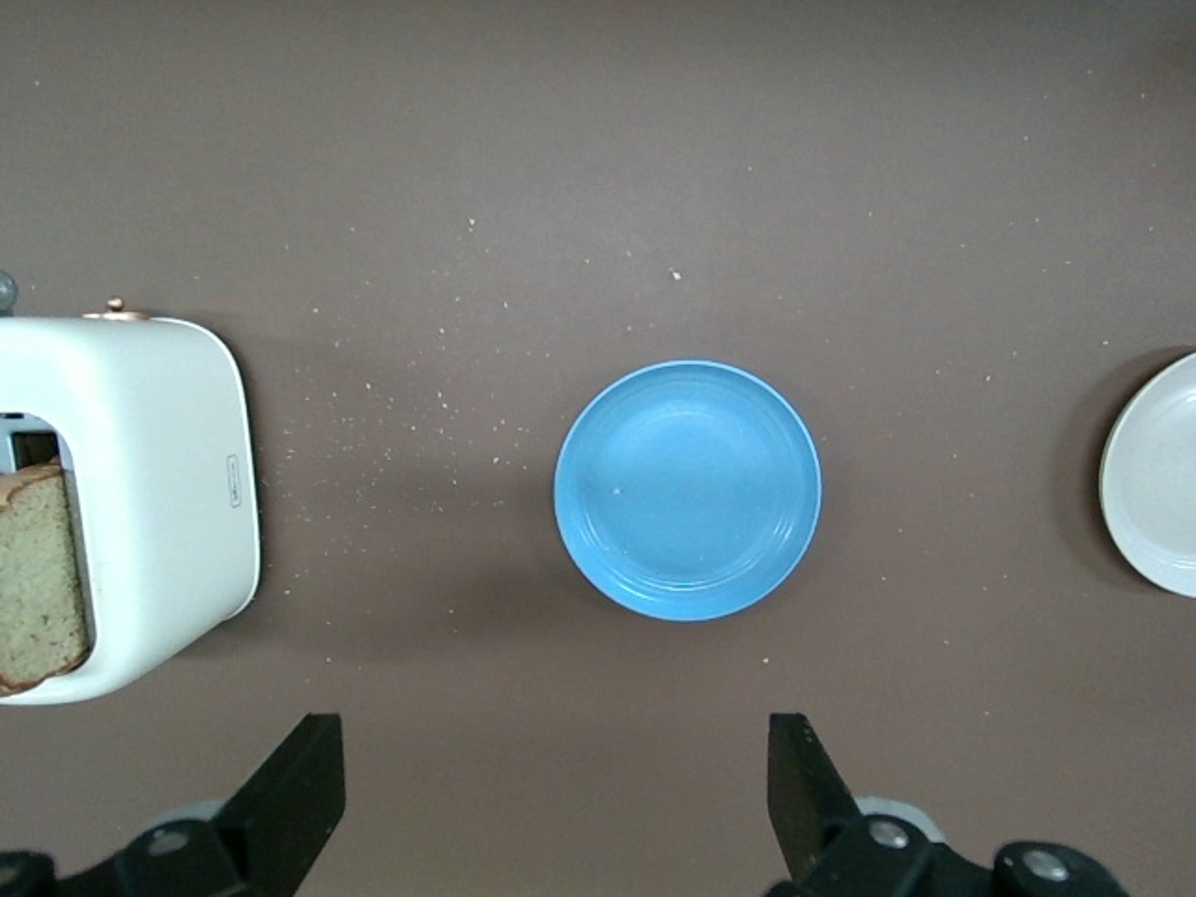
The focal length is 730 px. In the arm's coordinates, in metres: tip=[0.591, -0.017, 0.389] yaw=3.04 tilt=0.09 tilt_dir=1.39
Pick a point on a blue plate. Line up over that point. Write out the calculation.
Blue plate: at (686, 468)
Going straight down, the gripper lands at: (594, 446)
Error right in the image ≈ 0.070 m
Error up in the image ≈ -0.019 m
Image right, in the arm's axes = (cos(yaw), sin(yaw)) = (cos(3.04), sin(3.04)) = (-0.995, 0.101)
Image up, in the arm's axes = (-sin(yaw), cos(yaw)) = (-0.101, -0.995)
Move = error right × image right + error up × image up = 0.070 × (-0.995, 0.101) + (-0.019) × (-0.101, -0.995) = (-0.068, 0.026) m
Target = tip + move = (0.591, -0.017) + (-0.068, 0.026) = (0.523, 0.009) m
Distance to move = √((-0.068)² + 0.026²) = 0.073 m
Already lined up (within 0.02 m)? 0.073 ≥ 0.02, so no
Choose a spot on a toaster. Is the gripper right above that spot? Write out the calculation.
Toaster: at (139, 393)
Going straight down, the gripper lands at: (594, 446)
Error right in the image ≈ -0.261 m
Error up in the image ≈ 0.058 m
Image right, in the arm's axes = (cos(yaw), sin(yaw)) = (cos(3.04), sin(3.04)) = (-0.995, 0.101)
Image up, in the arm's axes = (-sin(yaw), cos(yaw)) = (-0.101, -0.995)
Move = error right × image right + error up × image up = -0.261 × (-0.995, 0.101) + 0.058 × (-0.101, -0.995) = (0.254, -0.084) m
Target = tip + move = (0.591, -0.017) + (0.254, -0.084) = (0.845, -0.101) m
Distance to move = √(0.254² + (-0.084)²) = 0.268 m
Lined up (within 0.02 m)? 0.268 ≥ 0.02, so no
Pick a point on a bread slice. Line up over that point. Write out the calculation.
Bread slice: at (43, 617)
Going straight down, the gripper lands at: (594, 446)
Error right in the image ≈ -0.288 m
Error up in the image ≈ -0.054 m
Image right, in the arm's axes = (cos(yaw), sin(yaw)) = (cos(3.04), sin(3.04)) = (-0.995, 0.101)
Image up, in the arm's axes = (-sin(yaw), cos(yaw)) = (-0.101, -0.995)
Move = error right × image right + error up × image up = -0.288 × (-0.995, 0.101) + (-0.054) × (-0.101, -0.995) = (0.292, 0.025) m
Target = tip + move = (0.591, -0.017) + (0.292, 0.025) = (0.883, 0.008) m
Distance to move = √(0.292² + 0.025²) = 0.293 m
Already lined up (within 0.02 m)? 0.293 ≥ 0.02, so no
